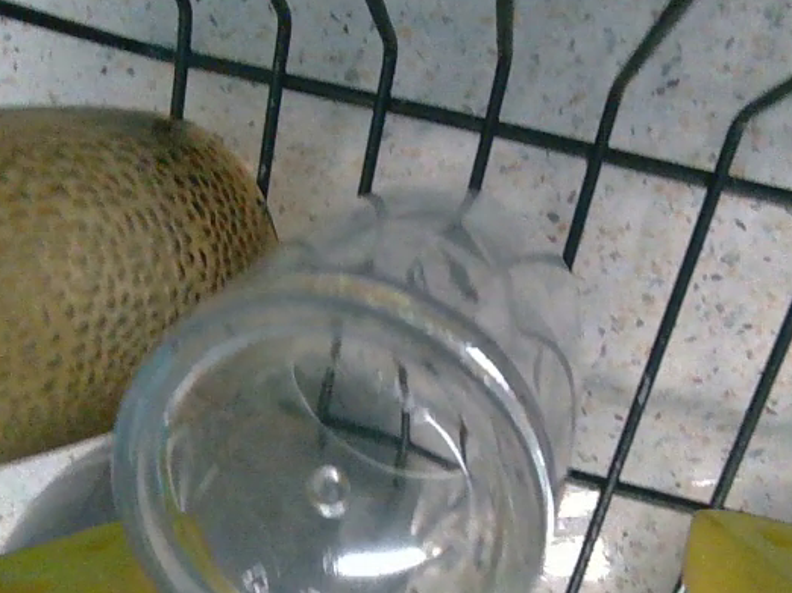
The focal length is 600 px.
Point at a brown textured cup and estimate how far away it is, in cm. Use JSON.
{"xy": [76, 272], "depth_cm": 9.0}
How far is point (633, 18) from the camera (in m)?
0.145
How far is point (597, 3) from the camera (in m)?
0.145
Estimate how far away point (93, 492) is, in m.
0.133
